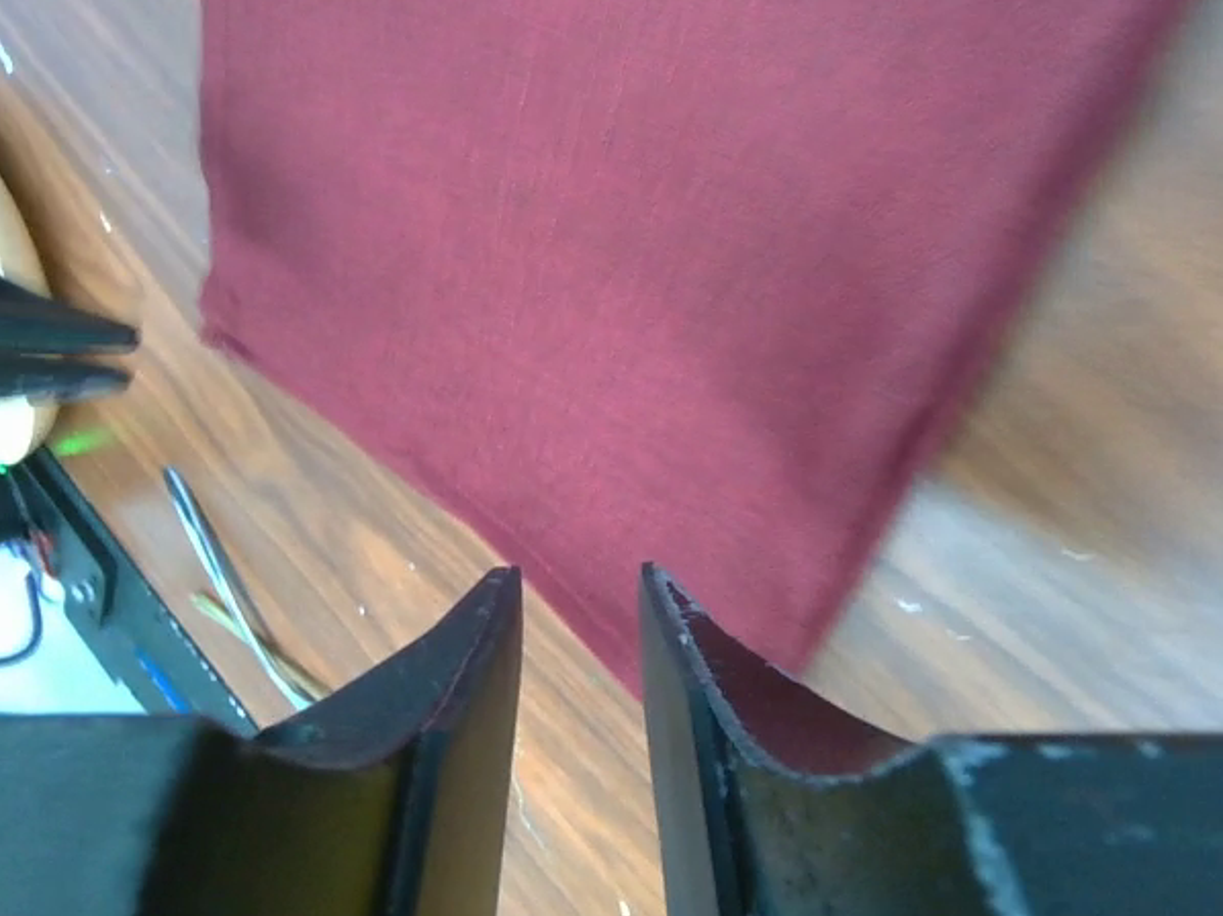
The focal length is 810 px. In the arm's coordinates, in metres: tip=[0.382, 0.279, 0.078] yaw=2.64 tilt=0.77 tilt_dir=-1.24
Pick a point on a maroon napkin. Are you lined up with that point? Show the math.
Maroon napkin: at (610, 268)
Where the gripper would land if lowered straight down: (731, 477)
Offset right in the picture ≈ -0.035 m
Offset up in the picture ≈ 0.048 m
Picture right, in the arm's axes = (cos(yaw), sin(yaw)) = (cos(2.64), sin(2.64)) = (-0.877, 0.481)
Picture up, in the arm's axes = (-sin(yaw), cos(yaw)) = (-0.481, -0.877)
Move = offset right × picture right + offset up × picture up = -0.035 × (-0.877, 0.481) + 0.048 × (-0.481, -0.877) = (0.008, -0.059) m
New position = tip + move = (0.382, 0.279) + (0.008, -0.059) = (0.390, 0.220) m
Length of the move = √(0.008² + (-0.059)²) = 0.060 m
Lined up (within 0.02 m)? 0.060 ≥ 0.02, so no
